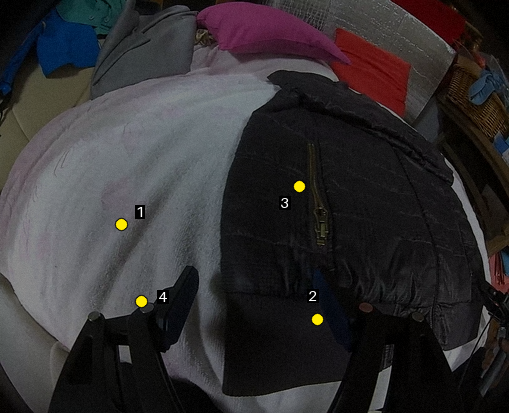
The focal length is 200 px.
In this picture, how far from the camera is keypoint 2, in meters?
Somewhere near 0.104 metres.

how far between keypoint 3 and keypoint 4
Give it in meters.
roughly 0.152 metres

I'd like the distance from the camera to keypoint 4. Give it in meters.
I'd estimate 0.108 metres.

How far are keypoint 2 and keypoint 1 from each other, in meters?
Somewhere around 0.161 metres.

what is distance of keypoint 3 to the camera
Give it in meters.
About 0.160 metres.

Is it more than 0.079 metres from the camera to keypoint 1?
yes

